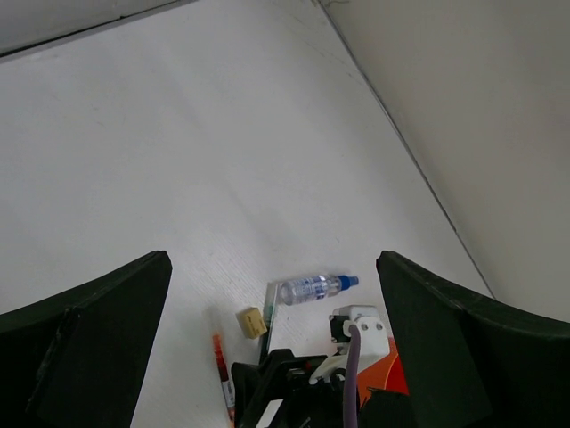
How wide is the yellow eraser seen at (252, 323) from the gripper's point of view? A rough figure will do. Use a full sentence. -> The real-world width of the yellow eraser seen at (252, 323) is close to 1 inch.
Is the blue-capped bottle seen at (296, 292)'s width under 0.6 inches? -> no
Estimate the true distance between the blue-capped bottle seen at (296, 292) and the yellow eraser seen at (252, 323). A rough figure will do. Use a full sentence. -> distance from the blue-capped bottle seen at (296, 292) to the yellow eraser seen at (252, 323) is roughly 3 inches
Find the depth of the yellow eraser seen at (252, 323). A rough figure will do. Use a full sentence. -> Relative to the camera, the yellow eraser seen at (252, 323) sits at a depth of 17 inches.
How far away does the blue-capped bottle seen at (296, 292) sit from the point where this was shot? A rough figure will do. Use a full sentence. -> The camera is separated from the blue-capped bottle seen at (296, 292) by 18 inches.
